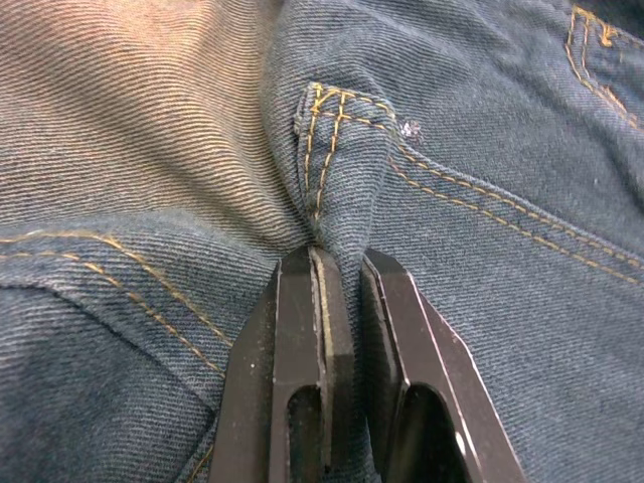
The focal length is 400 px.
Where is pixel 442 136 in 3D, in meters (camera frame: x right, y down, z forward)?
(0.034, -0.030, 0.112)

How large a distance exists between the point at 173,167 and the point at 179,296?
0.111 ft

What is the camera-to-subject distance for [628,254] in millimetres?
113

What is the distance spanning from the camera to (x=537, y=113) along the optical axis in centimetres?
12.4

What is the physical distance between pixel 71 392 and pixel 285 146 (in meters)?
0.066

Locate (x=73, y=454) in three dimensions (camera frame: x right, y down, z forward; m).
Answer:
(-0.045, 0.039, 0.072)

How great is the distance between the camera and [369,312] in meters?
0.074

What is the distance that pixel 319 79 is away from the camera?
3.88 inches

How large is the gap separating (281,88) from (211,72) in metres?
0.021

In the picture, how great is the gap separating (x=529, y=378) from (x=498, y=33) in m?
0.105

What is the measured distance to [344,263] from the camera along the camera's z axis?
85mm

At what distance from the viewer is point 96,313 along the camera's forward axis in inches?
2.68

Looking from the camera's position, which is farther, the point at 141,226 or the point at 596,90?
the point at 596,90

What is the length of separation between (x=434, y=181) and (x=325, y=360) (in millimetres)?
65

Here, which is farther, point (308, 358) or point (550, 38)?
point (550, 38)

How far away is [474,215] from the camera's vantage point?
11.0 centimetres

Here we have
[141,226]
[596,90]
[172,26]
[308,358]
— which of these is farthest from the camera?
[596,90]

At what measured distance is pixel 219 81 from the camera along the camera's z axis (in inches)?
4.21

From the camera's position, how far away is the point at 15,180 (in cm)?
8.9

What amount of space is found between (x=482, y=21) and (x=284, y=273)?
0.348 ft

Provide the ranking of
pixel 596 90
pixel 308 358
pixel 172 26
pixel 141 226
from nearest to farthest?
1. pixel 308 358
2. pixel 141 226
3. pixel 172 26
4. pixel 596 90

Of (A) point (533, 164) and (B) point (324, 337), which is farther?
(A) point (533, 164)

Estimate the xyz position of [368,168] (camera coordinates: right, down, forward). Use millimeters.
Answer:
(11, -17, 95)
